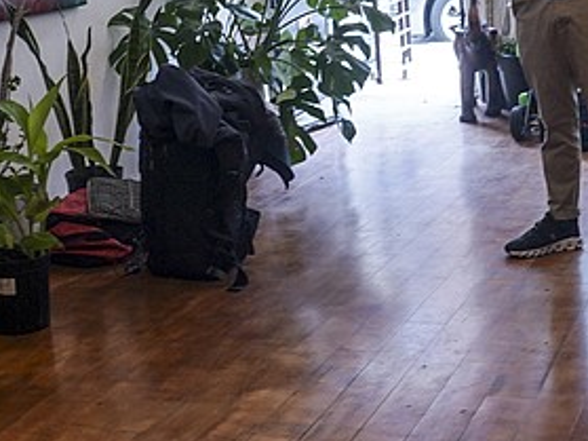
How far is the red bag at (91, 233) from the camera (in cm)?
526.2
